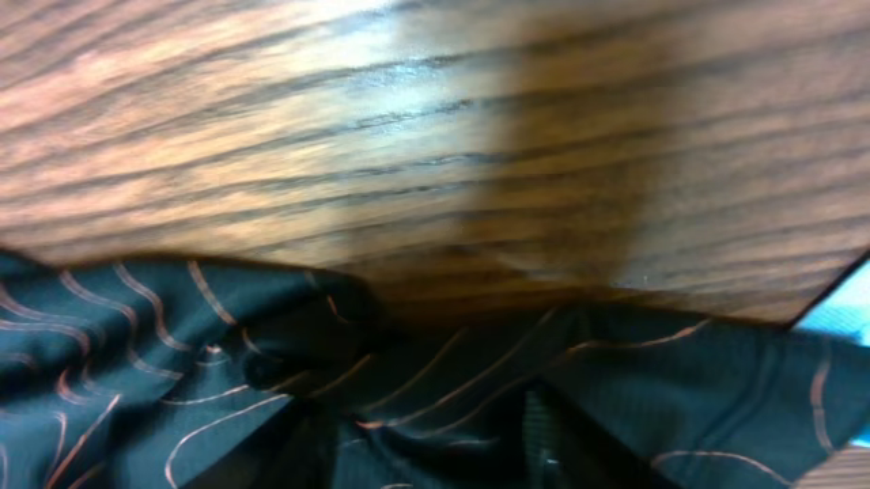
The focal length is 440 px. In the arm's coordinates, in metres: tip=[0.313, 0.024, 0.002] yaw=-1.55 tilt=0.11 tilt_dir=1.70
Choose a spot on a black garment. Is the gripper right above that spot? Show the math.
Black garment: at (200, 374)
Going straight down, the gripper lands at: (430, 404)
Error right in the image ≈ -0.057 m
Error up in the image ≈ -0.003 m
Image right, in the arm's axes = (cos(yaw), sin(yaw)) = (cos(-1.55), sin(-1.55)) = (0.021, -1.000)
Image up, in the arm's axes = (-sin(yaw), cos(yaw)) = (1.000, 0.021)
Move = error right * image right + error up * image up = -0.057 * (0.021, -1.000) + (-0.003) * (1.000, 0.021) = (-0.004, 0.057) m
New position = tip + move = (0.313, 0.024) + (-0.004, 0.057) = (0.309, 0.081) m
Distance to move = sqrt((-0.004)^2 + 0.057^2) = 0.057 m
Lined up (within 0.02 m)? 0.057 >= 0.02, so no
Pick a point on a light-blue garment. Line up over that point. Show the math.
Light-blue garment: at (838, 318)
Going straight down, the gripper lands at: (430, 404)
Error right in the image ≈ 0.078 m
Error up in the image ≈ 0.022 m
Image right, in the arm's axes = (cos(yaw), sin(yaw)) = (cos(-1.55), sin(-1.55)) = (0.021, -1.000)
Image up, in the arm's axes = (-sin(yaw), cos(yaw)) = (1.000, 0.021)
Move = error right * image right + error up * image up = 0.078 * (0.021, -1.000) + 0.022 * (1.000, 0.021) = (0.024, -0.078) m
New position = tip + move = (0.313, 0.024) + (0.024, -0.078) = (0.337, -0.054) m
Distance to move = sqrt(0.024^2 + (-0.078)^2) = 0.082 m
Lined up before moving (within 0.02 m)? 0.082 >= 0.02, so no
